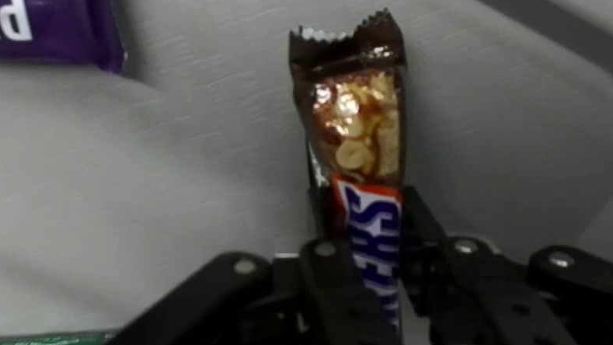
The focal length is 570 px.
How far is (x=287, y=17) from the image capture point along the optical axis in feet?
0.572

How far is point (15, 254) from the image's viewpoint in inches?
8.16

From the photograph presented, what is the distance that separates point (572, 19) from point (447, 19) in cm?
3.4

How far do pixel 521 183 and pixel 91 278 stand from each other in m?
0.161

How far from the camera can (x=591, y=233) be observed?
209mm

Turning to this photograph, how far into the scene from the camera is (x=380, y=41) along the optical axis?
0.147 meters

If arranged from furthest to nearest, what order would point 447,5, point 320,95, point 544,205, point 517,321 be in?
1. point 544,205
2. point 447,5
3. point 320,95
4. point 517,321

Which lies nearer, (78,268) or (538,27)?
(538,27)

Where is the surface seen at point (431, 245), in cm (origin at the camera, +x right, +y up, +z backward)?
(2.9, -1.7, -13.6)

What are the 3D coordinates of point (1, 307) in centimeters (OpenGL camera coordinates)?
(-12.1, -5.4, -21.7)

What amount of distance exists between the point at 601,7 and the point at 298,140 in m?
0.095

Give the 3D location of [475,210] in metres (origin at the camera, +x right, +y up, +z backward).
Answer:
(0.059, -0.013, -0.206)

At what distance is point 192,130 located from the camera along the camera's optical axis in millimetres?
189

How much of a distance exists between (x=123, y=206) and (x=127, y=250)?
0.019 meters

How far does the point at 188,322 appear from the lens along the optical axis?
0.332 ft

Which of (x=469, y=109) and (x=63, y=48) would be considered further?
(x=469, y=109)

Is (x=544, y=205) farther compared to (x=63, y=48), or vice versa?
(x=544, y=205)

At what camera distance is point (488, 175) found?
200 millimetres

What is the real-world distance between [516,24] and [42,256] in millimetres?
183

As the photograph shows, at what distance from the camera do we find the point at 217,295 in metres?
0.110

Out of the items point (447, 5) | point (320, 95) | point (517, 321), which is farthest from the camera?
point (447, 5)

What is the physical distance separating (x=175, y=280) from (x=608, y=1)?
0.167 meters

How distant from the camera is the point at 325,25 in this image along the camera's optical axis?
0.577ft
